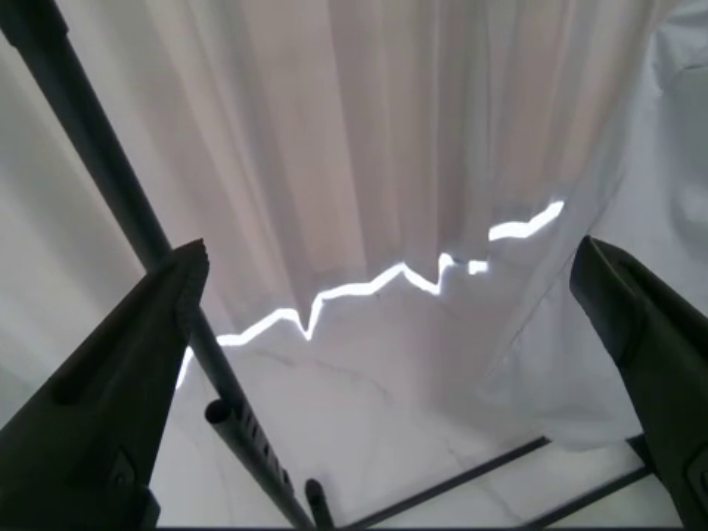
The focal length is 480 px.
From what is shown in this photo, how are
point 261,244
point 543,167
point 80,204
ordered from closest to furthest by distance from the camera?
point 80,204, point 261,244, point 543,167

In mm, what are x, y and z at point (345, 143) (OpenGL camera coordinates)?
(-17, 280, -1101)

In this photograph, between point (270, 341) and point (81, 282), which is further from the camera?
point (270, 341)

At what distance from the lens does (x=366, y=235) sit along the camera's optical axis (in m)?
1.324

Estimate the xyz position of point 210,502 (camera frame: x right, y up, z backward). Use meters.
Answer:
(-0.329, -0.544, -1.088)

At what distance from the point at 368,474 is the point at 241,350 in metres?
0.502

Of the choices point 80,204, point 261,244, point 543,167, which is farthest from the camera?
point 543,167

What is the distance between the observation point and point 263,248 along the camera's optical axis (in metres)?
1.186

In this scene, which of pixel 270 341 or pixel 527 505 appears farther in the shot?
pixel 270 341

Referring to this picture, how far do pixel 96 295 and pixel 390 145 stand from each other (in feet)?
2.486

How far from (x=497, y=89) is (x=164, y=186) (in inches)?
30.25

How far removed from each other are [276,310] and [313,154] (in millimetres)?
484

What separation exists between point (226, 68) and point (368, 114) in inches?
12.94

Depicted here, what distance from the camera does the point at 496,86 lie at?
1.075 m

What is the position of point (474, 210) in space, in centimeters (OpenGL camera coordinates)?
(33.6, 15.3, -132.8)

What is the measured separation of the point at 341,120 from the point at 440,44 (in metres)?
0.259

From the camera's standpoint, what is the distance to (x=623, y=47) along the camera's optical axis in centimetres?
118.6

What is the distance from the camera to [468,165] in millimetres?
1229

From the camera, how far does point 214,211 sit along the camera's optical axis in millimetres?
1095

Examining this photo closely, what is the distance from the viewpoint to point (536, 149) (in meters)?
1.338

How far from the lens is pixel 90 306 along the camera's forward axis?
1.069 metres

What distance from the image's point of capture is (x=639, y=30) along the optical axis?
115.0 cm

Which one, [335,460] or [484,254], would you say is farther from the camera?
[484,254]
